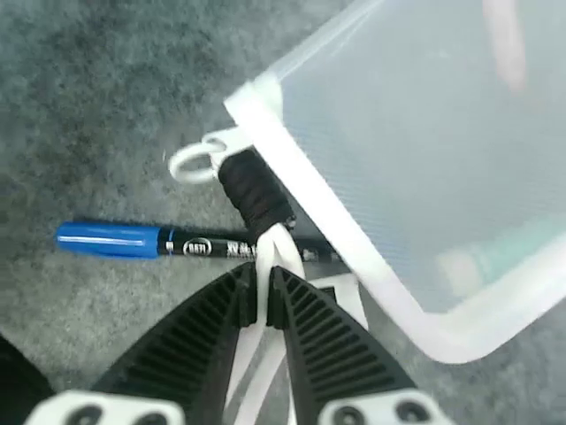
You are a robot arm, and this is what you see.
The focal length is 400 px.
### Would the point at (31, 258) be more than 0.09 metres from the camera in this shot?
Yes

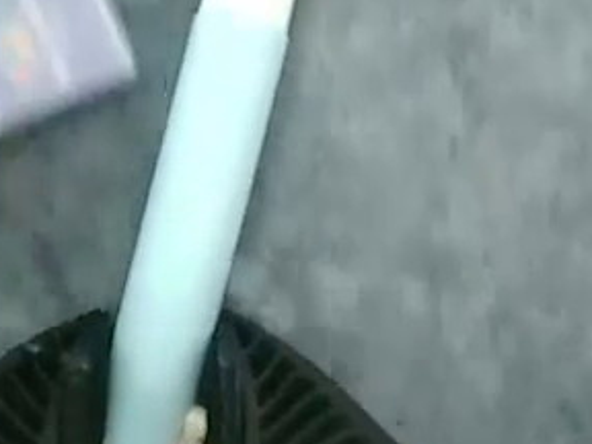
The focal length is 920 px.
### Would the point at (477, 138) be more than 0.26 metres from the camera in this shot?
No

